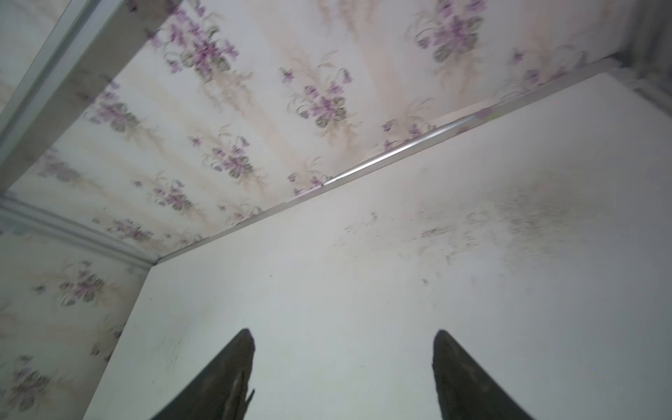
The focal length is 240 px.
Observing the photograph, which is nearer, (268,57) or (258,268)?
(268,57)

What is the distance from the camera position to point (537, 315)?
23.3 cm

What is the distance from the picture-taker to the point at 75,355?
599 mm

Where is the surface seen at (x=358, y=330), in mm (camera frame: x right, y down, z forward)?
(27, 151, 314)

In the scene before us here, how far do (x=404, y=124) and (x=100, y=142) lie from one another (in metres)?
0.638

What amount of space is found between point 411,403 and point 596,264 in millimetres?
226

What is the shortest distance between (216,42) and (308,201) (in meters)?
0.298

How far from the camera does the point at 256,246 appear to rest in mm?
522

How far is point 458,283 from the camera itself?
28.3 centimetres

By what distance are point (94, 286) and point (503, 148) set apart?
1030 millimetres

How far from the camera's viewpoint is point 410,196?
38.3cm

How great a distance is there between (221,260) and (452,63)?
0.605 meters

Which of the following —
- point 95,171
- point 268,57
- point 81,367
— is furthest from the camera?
point 81,367

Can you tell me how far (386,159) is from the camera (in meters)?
0.451

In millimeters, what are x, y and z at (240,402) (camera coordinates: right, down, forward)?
(-35, 65, 84)

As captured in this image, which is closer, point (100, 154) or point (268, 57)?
point (268, 57)

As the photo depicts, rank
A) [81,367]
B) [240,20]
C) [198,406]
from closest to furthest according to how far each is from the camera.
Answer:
[198,406]
[240,20]
[81,367]

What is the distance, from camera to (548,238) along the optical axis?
26.0 centimetres

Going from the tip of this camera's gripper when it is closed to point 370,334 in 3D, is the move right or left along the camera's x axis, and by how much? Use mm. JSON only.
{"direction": "right", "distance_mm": 41}

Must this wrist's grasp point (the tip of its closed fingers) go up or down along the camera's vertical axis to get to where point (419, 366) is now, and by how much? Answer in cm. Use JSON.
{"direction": "down", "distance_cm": 11.3}

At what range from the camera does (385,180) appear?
42.4 cm

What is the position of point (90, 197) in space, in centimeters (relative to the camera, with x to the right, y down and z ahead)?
(-63.6, -2.7, 60.2)

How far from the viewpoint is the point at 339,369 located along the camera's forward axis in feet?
0.993

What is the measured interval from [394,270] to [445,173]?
16.4 centimetres

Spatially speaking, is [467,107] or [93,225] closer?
[467,107]

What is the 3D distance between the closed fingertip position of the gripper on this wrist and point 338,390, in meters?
0.252

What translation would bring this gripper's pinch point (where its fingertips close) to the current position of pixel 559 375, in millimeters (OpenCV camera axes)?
(193, 86, 111)
